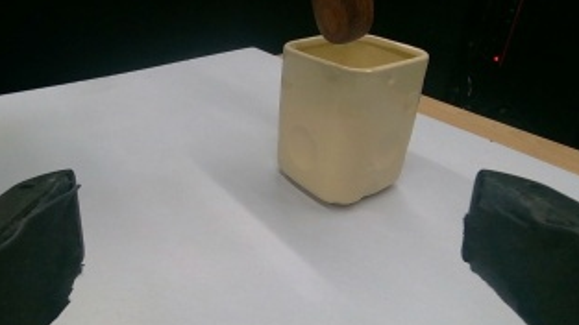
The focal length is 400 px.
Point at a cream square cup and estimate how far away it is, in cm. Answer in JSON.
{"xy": [352, 82], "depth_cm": 24.8}
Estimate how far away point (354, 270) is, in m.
0.250
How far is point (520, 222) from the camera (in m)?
0.073
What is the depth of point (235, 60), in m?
0.613
